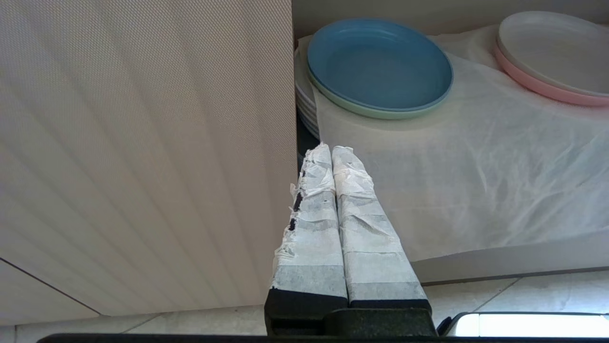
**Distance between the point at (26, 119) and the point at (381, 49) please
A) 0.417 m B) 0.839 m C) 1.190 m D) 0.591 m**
A)

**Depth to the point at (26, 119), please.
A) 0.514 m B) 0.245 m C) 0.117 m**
B)

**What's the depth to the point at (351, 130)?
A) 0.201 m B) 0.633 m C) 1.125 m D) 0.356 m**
D)

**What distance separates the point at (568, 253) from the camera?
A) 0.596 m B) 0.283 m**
A)

